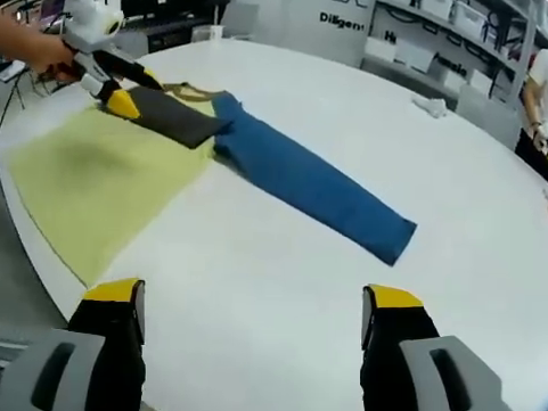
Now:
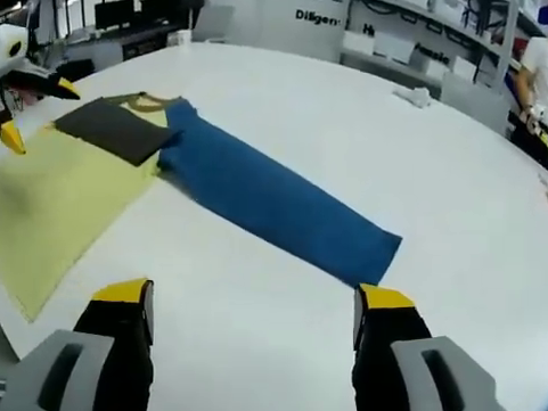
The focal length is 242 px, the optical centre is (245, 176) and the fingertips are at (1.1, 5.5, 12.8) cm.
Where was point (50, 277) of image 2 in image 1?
[110, 246]
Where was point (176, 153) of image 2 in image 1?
[229, 140]
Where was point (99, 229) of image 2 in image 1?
[161, 203]
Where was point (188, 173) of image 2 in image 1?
[242, 158]
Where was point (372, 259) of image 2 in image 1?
[393, 239]
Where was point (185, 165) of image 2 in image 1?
[238, 151]
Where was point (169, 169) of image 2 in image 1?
[223, 153]
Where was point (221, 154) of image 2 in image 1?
[269, 143]
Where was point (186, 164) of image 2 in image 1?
[239, 150]
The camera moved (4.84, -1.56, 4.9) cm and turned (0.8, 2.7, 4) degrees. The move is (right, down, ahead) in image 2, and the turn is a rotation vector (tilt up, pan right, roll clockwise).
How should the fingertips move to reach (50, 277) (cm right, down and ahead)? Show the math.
Same point in image 1: (110, 246)
Lens distortion: too large to triangulate
Depth ≈ 16.9 cm
Right of the camera ≈ -19.9 cm
Down from the camera ≈ 10.3 cm
Offset = (right, down, depth) - fingertips = (-19.9, 10.3, 16.9) - (1.1, 5.5, 12.8) = (-21.0, 4.8, 4.1) cm
Between the fingers? no
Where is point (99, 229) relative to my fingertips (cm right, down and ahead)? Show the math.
Same point in image 1: (161, 203)
Lens distortion: too large to triangulate
Depth ≈ 22.4 cm
Right of the camera ≈ -15.9 cm
Down from the camera ≈ 5.8 cm
Offset = (right, down, depth) - fingertips = (-15.9, 5.8, 22.4) - (1.1, 5.5, 12.8) = (-17.0, 0.3, 9.6) cm
Between the fingers? no
